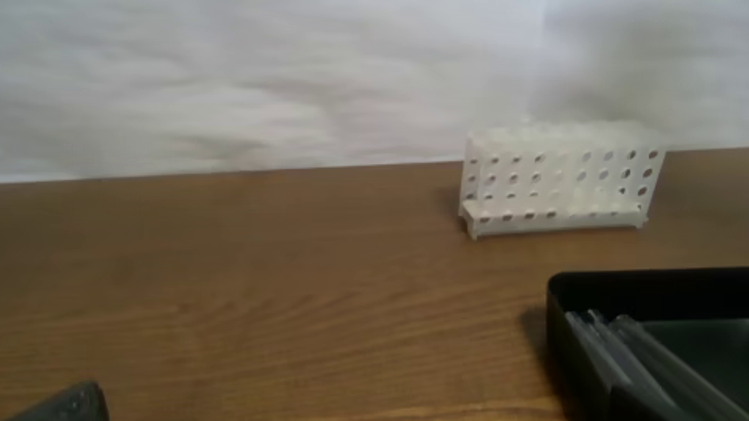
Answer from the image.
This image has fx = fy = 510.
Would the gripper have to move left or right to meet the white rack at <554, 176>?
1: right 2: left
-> 1
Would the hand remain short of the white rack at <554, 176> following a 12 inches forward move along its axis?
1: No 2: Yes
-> 2
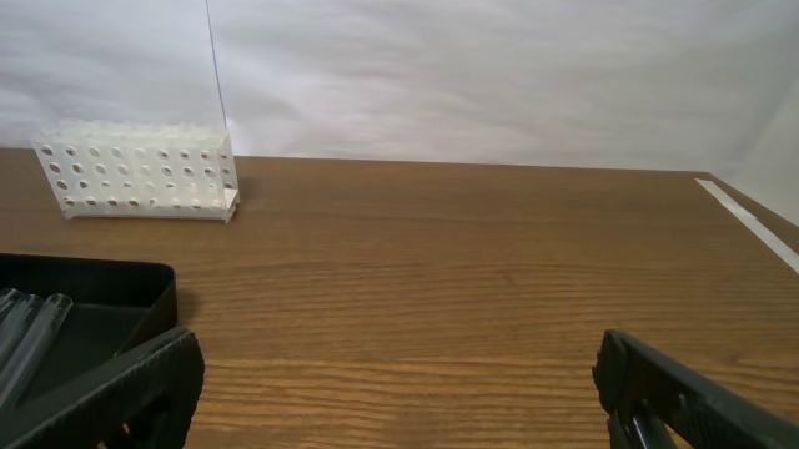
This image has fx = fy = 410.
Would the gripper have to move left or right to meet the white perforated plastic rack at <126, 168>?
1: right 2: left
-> 2
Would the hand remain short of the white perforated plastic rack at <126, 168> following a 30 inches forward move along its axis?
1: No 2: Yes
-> 1
